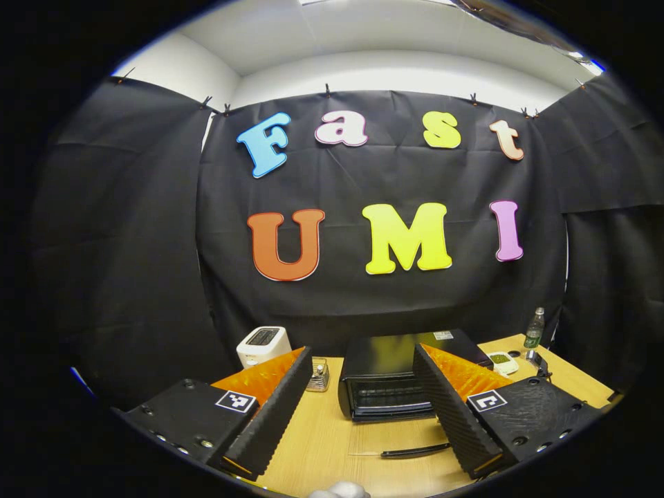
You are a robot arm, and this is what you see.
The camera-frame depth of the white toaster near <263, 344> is 0.561 metres.
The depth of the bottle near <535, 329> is 0.413 metres.
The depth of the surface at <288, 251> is 0.813 metres.
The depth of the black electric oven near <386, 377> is 0.344 metres.
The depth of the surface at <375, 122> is 0.798 metres.
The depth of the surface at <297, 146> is 0.830 metres.
